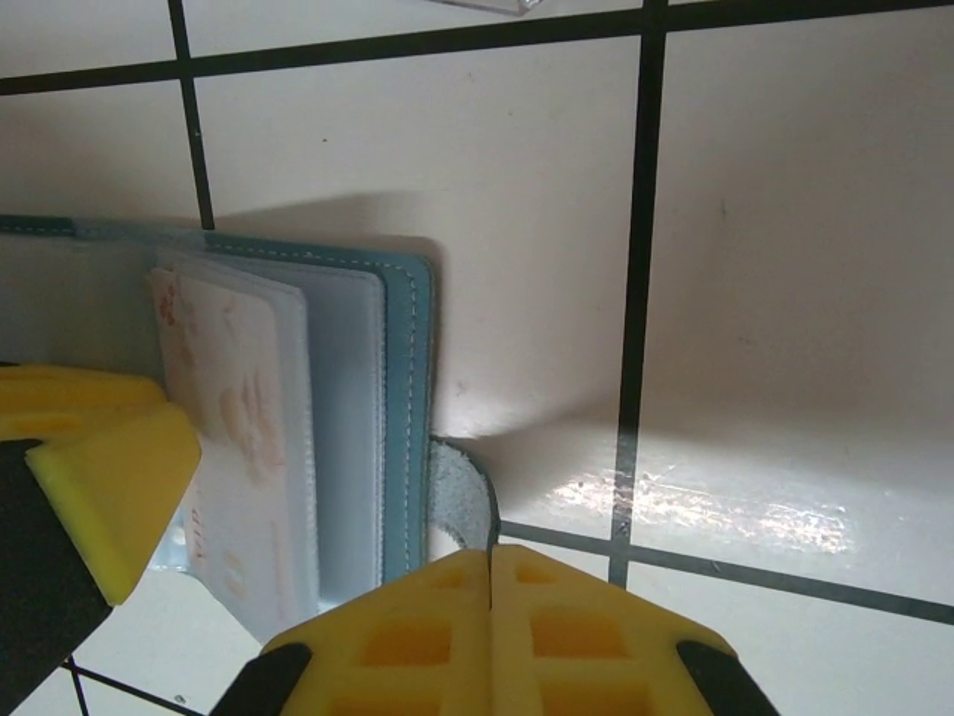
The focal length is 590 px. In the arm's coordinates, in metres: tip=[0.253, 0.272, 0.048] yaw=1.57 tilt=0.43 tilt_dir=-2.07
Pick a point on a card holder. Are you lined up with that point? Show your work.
Card holder: pixel (75, 290)
Going straight down, the gripper lands at: (551, 483)
Gap right in the picture ~ -0.117 m
Gap up in the picture ~ 0.040 m
Picture right, in the arm's axes = (cos(yaw), sin(yaw)) = (cos(1.57), sin(1.57)) = (0.001, 1.000)
Picture up, in the arm's axes = (-sin(yaw), cos(yaw)) = (-1.000, 0.001)
Move = gap right * picture right + gap up * picture up = -0.117 * (0.001, 1.000) + 0.040 * (-1.000, 0.001) = (-0.040, -0.117) m
Goal = tip + move = (0.253, 0.272) + (-0.040, -0.117) = (0.213, 0.155) m
Length of the move = sqrt((-0.040)**2 + (-0.117)**2) = 0.124 m
Lined up (within 0.02 m)? 0.124 >= 0.02, so no
